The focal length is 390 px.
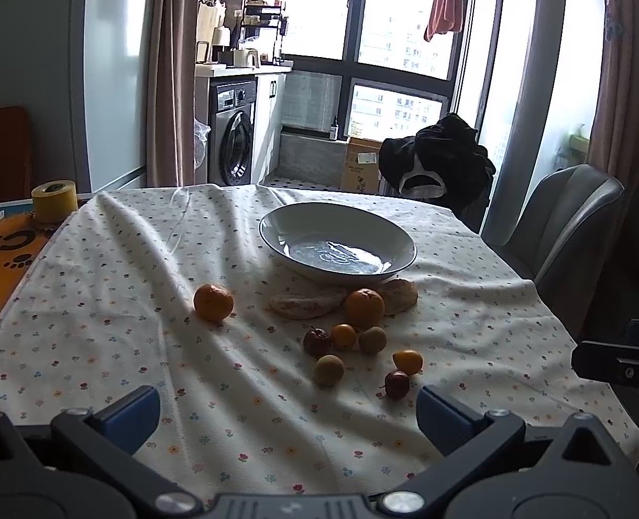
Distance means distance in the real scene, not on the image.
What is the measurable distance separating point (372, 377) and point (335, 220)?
0.29 metres

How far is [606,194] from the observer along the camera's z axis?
36.25 inches

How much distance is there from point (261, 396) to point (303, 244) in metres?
0.27

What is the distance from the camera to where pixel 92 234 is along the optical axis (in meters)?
0.49

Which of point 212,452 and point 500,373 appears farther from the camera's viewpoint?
point 500,373

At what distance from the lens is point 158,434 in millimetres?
254

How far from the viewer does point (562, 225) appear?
3.766ft

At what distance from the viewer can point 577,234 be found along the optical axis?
3.081 ft

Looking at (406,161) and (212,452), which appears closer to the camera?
(212,452)

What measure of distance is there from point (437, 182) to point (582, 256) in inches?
23.94

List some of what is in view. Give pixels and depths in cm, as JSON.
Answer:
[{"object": "worktop", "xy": [101, 282], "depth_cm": 40.5}, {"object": "bigger orange", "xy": [363, 307], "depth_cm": 39.5}]

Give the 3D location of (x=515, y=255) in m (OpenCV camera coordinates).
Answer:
(0.766, -0.028, 1.384)

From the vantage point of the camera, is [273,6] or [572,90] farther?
[273,6]

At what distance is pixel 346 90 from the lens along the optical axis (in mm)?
2842

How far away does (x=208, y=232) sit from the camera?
0.55m

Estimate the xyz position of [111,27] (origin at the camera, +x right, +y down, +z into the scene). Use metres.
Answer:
(-0.594, -0.712, 0.885)

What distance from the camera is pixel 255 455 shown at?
254 mm

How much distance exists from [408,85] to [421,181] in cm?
169.8
